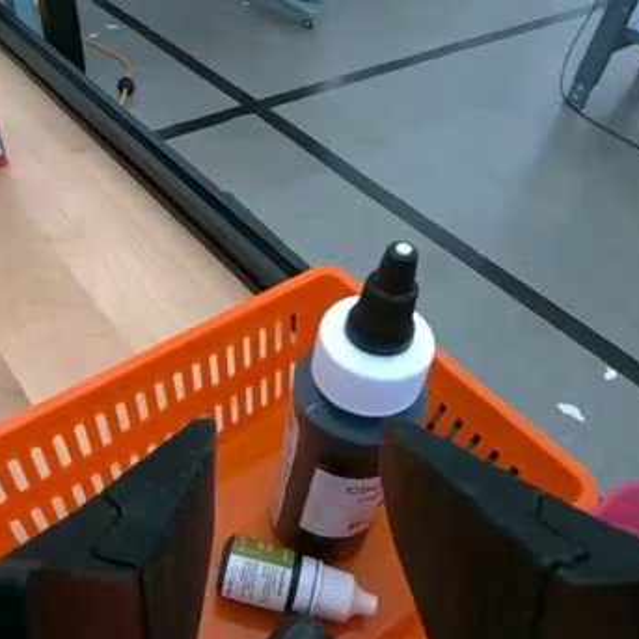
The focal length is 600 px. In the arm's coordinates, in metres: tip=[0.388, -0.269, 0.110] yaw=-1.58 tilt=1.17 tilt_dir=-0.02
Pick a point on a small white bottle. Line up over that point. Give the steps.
Small white bottle: at (289, 578)
Where the gripper would land: (261, 633)
Offset right in the image ≈ 0.008 m
Offset up in the image ≈ 0.013 m
Image right, in the arm's axes = (cos(yaw), sin(yaw)) = (cos(-1.58), sin(-1.58)) = (-0.009, -1.000)
Image up, in the arm's axes = (-sin(yaw), cos(yaw)) = (1.000, -0.009)
Move = offset right × image right + offset up × image up = 0.008 × (-0.009, -1.000) + 0.013 × (1.000, -0.009) = (0.013, -0.008) m
New position = tip + move = (0.388, -0.269) + (0.013, -0.008) = (0.401, -0.277) m
Distance to move = √(0.013² + (-0.008)²) = 0.015 m
Lined up already (within 0.02 m)? 0.015 < 0.02, so yes
